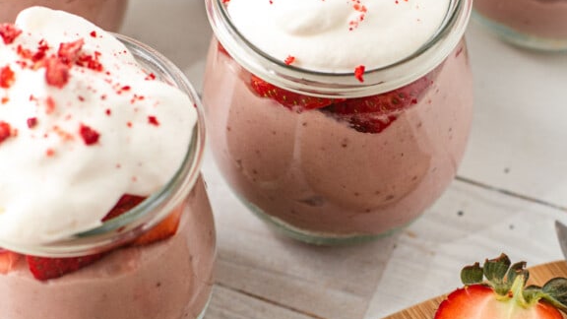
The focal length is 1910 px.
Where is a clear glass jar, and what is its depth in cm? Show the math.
Pixel: (339, 116)
Endpoints: (209, 125), (472, 101)
Size in pixels = √((472 - 209)² + (125 - 101)²) = 264 px
True size ≈ 7.2 cm
Depth = focal length × true size / size in pixels = 1910 × 7.2 / 264 = 52.1 cm
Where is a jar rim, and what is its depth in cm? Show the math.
Pixel: (340, 78)
Endpoints: (207, 10), (471, 10)
Size in pixels = 471 - 207 = 264 px
True size ≈ 7.0 cm
Depth = focal length × true size / size in pixels = 1910 × 7.0 / 264 = 50.6 cm
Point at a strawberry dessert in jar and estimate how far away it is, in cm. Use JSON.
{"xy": [337, 63], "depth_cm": 49.2}
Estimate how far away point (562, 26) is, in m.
0.59
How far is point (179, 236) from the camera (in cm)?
49.4
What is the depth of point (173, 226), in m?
0.49
